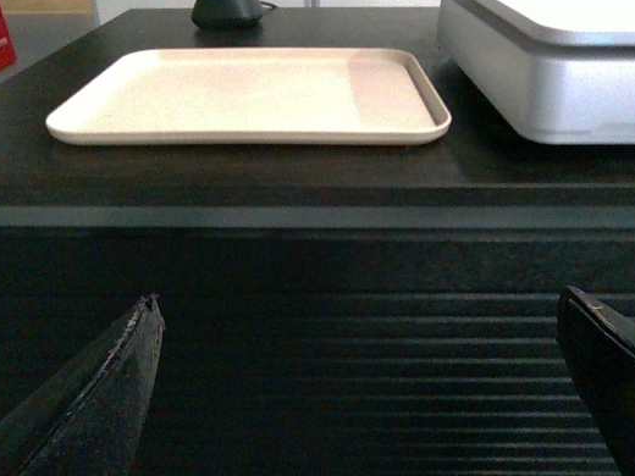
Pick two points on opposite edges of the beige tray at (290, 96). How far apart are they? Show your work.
True size: about 30.4 cm
Edges: (73, 96), (437, 96)
Apparent size = 437 - 73 = 364 px
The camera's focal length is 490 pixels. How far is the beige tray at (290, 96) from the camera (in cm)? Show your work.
Depth = focal length * true size / apparent size = 490 * 30.4 / 364 = 40.9 cm
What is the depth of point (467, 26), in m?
0.430
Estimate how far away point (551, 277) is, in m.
0.331
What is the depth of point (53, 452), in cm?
6.4
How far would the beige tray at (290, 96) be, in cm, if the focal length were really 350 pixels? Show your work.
Depth = focal length * true size / apparent size = 350 * 30.4 / 364 = 29.2 cm
